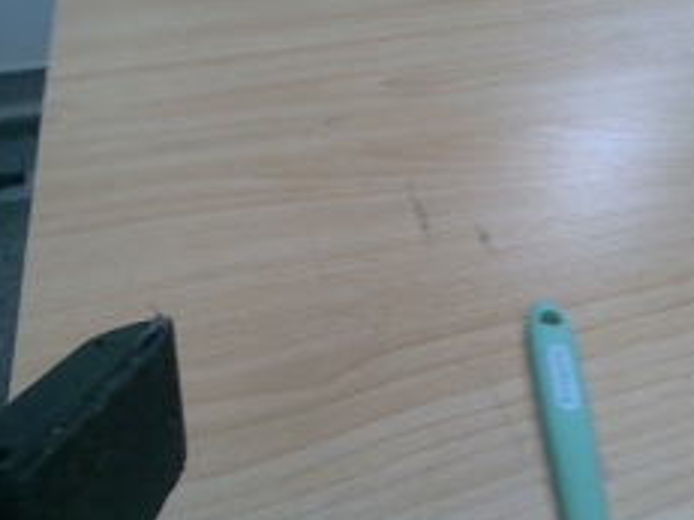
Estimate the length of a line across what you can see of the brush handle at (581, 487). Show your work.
True span ~ 1.4 cm
Edges: (554, 492), (604, 483)
Span in pixels = sqrt((604 - 554)**2 + (492 - 483)**2) = 51 px
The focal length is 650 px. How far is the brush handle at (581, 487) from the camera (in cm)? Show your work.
Depth = focal length * true span / span in pixels = 650 * 1.4 / 51 = 17.8 cm
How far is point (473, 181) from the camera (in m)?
0.276
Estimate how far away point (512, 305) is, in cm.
23.0
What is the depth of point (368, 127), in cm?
30.0
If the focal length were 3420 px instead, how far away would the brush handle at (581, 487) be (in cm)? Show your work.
Depth = focal length * true span / span in pixels = 3420 * 1.4 / 51 = 93.9 cm
